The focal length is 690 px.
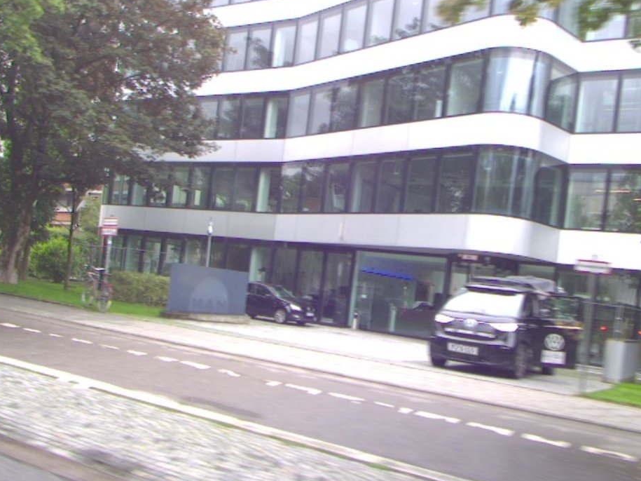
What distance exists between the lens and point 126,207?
36.5m

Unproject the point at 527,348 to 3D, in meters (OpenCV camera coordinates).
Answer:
(4.33, 2.15, 14.18)

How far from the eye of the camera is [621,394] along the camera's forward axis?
42.2 ft

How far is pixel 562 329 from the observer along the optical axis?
46.8 ft

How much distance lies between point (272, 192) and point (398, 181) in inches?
389

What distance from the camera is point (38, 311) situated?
54.3 feet

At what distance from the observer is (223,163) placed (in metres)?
33.2

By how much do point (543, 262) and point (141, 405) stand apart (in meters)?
19.3

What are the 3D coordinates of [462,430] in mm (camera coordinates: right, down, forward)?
(1699, 2182, 8062)

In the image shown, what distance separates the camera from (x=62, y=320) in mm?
15241

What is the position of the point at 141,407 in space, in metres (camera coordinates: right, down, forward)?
(-2.05, 1.85, 7.88)

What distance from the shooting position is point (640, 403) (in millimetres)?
11049

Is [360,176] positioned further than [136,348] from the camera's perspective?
Yes

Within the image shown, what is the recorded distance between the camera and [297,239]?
3004 cm

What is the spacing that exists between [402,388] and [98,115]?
49.2ft

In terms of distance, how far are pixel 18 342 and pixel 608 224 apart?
1919cm

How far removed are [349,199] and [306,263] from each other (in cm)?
688

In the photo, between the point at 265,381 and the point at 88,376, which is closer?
the point at 88,376

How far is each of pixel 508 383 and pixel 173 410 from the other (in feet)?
22.2

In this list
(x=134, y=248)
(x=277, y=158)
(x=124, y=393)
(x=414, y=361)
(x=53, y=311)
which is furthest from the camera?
(x=134, y=248)

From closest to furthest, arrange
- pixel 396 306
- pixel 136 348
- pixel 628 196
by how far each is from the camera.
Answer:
1. pixel 136 348
2. pixel 628 196
3. pixel 396 306

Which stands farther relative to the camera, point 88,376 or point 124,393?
point 88,376

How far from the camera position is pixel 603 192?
26398 millimetres
